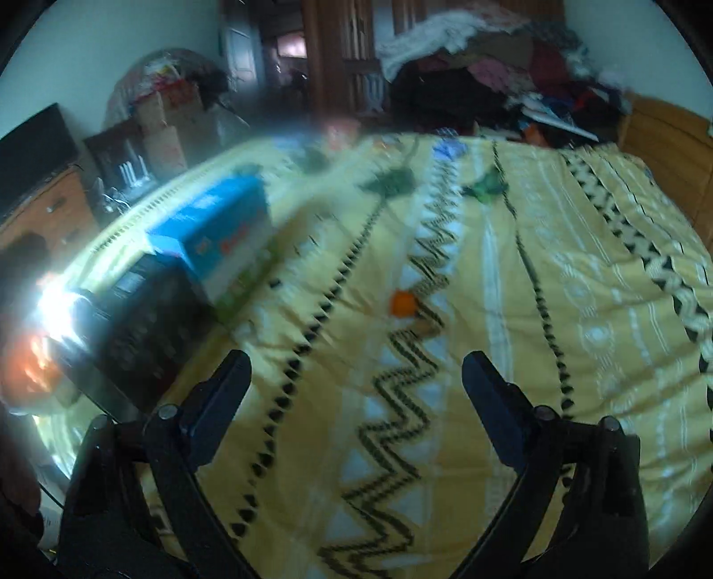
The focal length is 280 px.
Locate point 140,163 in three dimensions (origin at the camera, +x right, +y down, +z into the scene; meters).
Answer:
(-1.261, -0.720, 1.159)

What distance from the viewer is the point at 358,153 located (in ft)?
2.797

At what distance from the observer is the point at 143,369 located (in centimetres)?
20.6

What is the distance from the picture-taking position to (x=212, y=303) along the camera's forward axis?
30.7 centimetres

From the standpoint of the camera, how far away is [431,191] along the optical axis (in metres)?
0.620

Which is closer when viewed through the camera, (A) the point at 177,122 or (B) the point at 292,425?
(B) the point at 292,425

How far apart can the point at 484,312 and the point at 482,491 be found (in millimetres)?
228

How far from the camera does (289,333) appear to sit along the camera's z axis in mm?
322

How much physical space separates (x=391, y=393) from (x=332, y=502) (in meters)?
0.127

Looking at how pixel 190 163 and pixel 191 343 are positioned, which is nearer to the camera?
pixel 191 343

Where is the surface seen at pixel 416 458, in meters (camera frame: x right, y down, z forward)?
(0.060, 0.161, 0.210)

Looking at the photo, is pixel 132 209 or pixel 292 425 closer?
pixel 292 425

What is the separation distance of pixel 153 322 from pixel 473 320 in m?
0.373

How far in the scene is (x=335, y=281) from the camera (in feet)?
1.282

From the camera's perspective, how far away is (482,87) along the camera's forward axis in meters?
0.955

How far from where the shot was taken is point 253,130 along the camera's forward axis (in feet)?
6.165

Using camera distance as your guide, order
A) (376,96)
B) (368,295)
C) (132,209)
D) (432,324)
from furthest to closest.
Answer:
1. (376,96)
2. (132,209)
3. (368,295)
4. (432,324)

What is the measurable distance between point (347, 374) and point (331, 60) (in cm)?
204.8

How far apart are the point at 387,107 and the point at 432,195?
1.355 m

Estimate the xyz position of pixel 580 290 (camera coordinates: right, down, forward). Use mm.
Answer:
(375, 12, 333)

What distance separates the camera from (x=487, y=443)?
0.207 m

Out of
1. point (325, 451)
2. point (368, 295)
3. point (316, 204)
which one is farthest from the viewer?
point (316, 204)

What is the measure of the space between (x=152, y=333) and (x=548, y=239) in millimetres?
653
